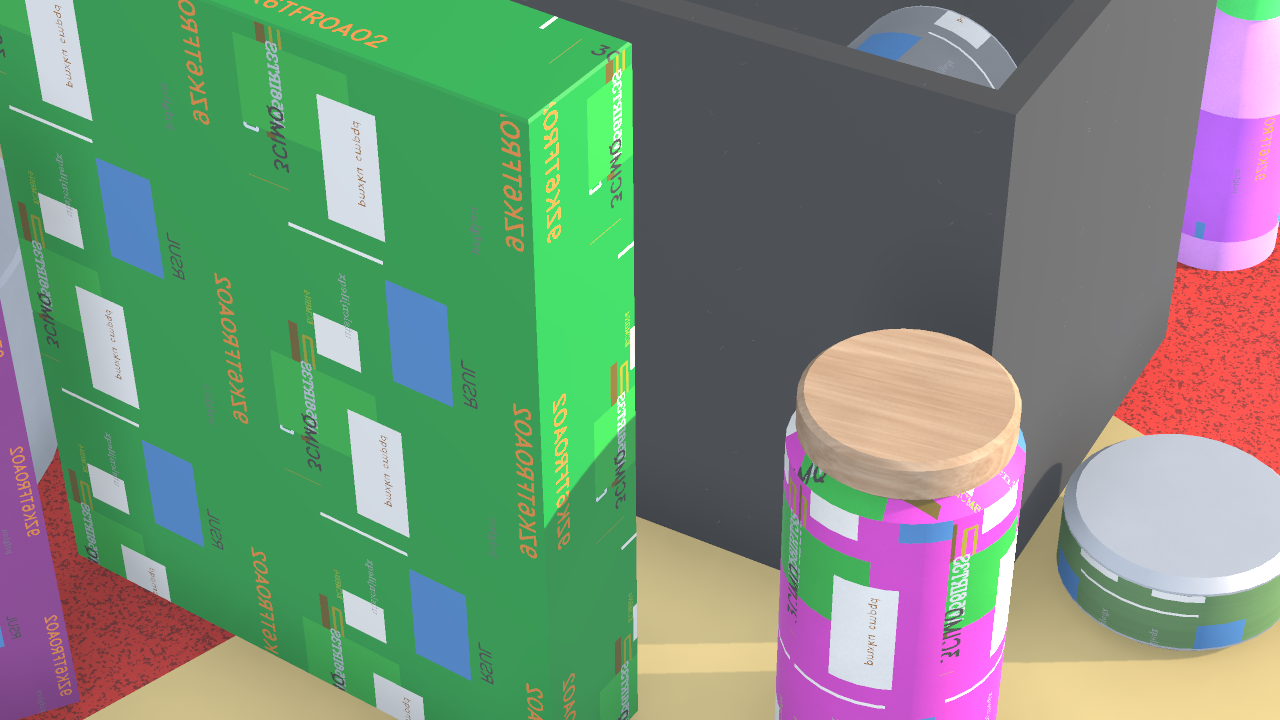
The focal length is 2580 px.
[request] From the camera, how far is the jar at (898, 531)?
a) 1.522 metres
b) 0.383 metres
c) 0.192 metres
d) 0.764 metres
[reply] d) 0.764 metres
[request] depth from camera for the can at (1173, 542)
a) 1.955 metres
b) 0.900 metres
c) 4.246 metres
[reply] b) 0.900 metres
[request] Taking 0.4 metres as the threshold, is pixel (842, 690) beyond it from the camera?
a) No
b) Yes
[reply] b) Yes
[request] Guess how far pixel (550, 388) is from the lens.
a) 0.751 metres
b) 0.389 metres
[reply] a) 0.751 metres
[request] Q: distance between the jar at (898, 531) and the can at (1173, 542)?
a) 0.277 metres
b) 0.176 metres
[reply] b) 0.176 metres
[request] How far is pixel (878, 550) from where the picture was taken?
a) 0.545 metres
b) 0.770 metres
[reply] b) 0.770 metres
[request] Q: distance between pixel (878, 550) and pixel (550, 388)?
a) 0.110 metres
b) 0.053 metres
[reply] a) 0.110 metres
